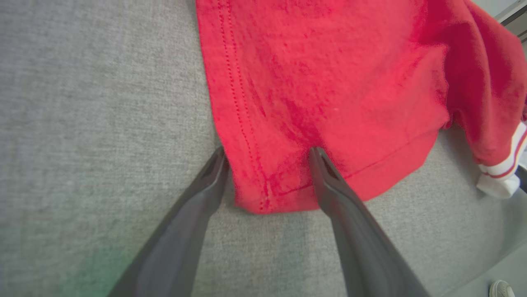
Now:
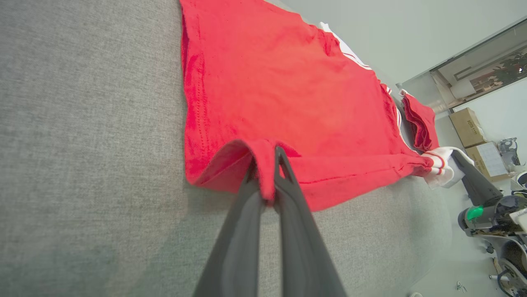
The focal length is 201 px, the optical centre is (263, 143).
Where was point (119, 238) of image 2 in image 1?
[184, 111]
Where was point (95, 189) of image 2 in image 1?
[155, 57]
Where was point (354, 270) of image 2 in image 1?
[457, 205]
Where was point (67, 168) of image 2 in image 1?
[124, 32]
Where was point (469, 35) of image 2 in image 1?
out of view
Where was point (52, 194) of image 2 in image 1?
[109, 54]
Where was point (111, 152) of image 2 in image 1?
[169, 24]
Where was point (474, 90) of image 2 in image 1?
out of view
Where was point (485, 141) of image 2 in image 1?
out of view
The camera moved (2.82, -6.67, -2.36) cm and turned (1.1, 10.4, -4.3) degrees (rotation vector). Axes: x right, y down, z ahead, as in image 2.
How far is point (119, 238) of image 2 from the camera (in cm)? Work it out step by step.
Match in image 1: (184, 111)
Lens distortion: small
Without the rotation = (184, 111) rotated by (-1.1, -10.4, 4.3) degrees = (141, 104)
Parallax in y = 104 - 238 = -134 px
Pixels from centre = 104 - 143 = -39 px
Depth = (focal length * move down - pixels from centre * move ahead) / parallax = (201 * (-6.67) - (-39) * (-2.36)) / (-134) = (-1340.67 - 92.04) / (-134) = -1432.71 / (-134) = 10.7 cm
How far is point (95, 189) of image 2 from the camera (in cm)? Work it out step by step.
Match in image 1: (155, 57)
Lens distortion: too large to triangulate
Depth ~ 10.4 cm
